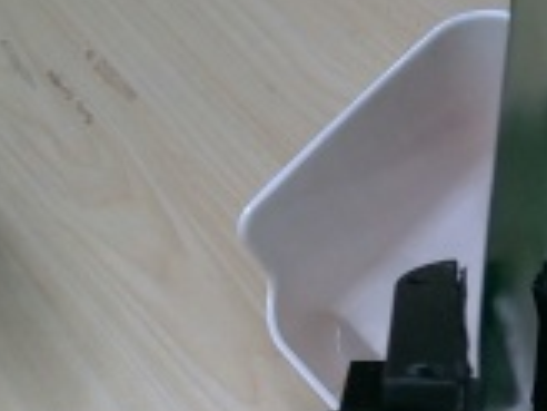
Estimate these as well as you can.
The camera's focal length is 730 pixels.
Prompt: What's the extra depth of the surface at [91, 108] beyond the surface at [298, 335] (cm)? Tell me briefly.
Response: Roughly 14.7 centimetres.

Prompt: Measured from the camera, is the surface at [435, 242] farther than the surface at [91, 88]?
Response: No.

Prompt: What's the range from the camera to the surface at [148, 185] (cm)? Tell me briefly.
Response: Close to 39.5 centimetres.

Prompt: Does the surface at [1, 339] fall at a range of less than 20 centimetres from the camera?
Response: No.

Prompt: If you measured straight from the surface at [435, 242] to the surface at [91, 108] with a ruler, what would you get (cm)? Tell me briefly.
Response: Around 21.4 centimetres.

